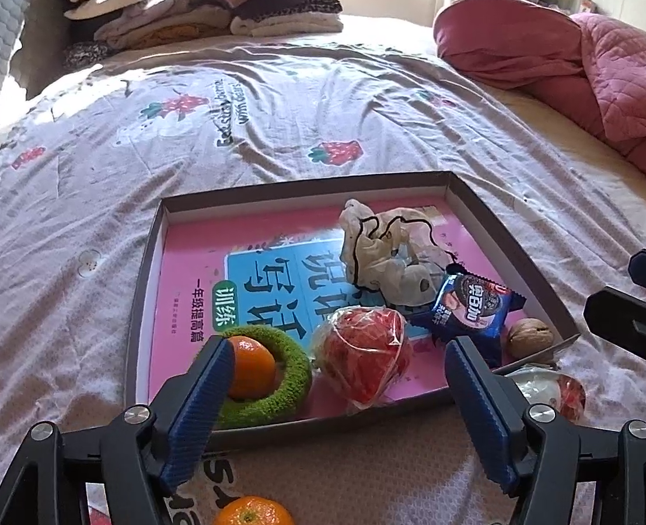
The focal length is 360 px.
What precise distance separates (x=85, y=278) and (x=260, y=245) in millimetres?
165

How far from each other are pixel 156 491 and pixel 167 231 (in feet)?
0.96

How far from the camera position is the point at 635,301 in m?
0.09

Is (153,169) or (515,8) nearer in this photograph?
(153,169)

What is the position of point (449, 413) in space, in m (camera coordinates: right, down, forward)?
(0.079, 0.097, 0.205)

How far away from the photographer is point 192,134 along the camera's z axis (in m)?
0.45

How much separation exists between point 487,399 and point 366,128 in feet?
1.52

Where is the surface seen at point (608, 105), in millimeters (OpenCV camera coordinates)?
(546, -296, 480)

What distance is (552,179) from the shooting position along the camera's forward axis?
42.4cm

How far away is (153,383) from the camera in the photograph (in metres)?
0.21

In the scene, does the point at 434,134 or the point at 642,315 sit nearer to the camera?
the point at 642,315

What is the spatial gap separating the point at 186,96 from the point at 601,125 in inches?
32.79

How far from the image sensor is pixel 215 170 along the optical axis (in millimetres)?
399

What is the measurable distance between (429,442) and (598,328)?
5.03 inches

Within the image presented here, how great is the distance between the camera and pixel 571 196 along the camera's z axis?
0.40 m

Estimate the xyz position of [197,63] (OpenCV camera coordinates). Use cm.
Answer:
(-28.6, -43.6, 68.0)

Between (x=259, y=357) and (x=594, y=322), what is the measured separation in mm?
169

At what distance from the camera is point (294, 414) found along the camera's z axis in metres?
0.19

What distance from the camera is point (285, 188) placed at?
0.34 metres

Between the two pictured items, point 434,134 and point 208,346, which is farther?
point 434,134

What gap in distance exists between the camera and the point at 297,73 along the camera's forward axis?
0.63 metres

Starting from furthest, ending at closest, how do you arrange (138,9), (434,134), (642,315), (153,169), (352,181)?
(138,9)
(434,134)
(153,169)
(352,181)
(642,315)

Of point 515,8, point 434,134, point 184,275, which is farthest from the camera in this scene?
point 515,8
